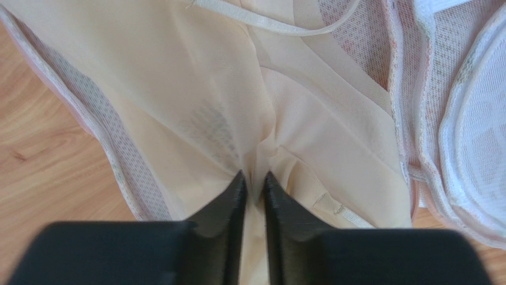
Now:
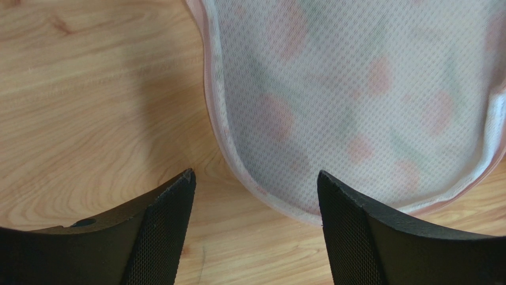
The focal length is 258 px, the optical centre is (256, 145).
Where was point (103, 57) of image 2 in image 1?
[49, 171]
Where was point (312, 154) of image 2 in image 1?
hidden
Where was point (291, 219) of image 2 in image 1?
hidden
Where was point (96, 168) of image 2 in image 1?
hidden
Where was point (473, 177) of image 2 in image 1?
hidden
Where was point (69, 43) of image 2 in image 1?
[26, 166]
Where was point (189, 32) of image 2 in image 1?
[100, 146]
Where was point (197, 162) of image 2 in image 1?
hidden
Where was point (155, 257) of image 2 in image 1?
on the gripper
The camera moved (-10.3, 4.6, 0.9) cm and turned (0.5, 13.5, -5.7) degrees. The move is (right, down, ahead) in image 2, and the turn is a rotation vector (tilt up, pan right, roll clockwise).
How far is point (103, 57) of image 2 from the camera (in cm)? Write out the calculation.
Match in image 1: (49, 171)
Lens distortion: small
Corrected for the turn = (49, 171) rotated by (-0.5, -13.5, 5.7) degrees = (-80, 151)
Disparity in x = -80 - 103 = -183 px
Pixels from centre = -80 - 256 = -336 px
Depth = (focal length * move right - pixels from centre * move ahead) / disparity = (258 * (-10.3) - (-336) * 0.9) / (-183) = (-2657.4 - (-302.4)) / (-183) = -2355 / (-183) = 12.9 cm
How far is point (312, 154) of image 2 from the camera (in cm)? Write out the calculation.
Match in image 1: hidden, so can't triangulate
Depth by eye ≈ 15.9 cm
